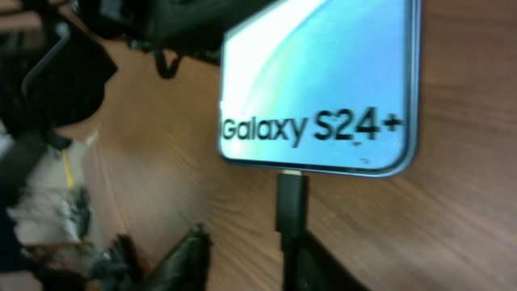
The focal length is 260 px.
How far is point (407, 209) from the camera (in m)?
0.273
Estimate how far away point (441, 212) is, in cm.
25.6
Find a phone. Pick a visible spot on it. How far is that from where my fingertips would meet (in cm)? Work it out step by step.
Where the fingertips would meet: at (255, 240), depth ≈ 9.5 cm
Phone: at (320, 56), depth ≈ 8.1 cm
Ahead = object depth - fingertip depth = 8.1 - 9.5 = -1.4 cm
Right of the fingertips ≈ 2.0 cm
Down from the fingertips ≈ -6.2 cm
Total distance = √(ahead² + right² + down²) = √((-1.4)² + 2.0² + (-6.2)²) = 6.7 cm
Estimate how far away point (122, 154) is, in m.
0.648
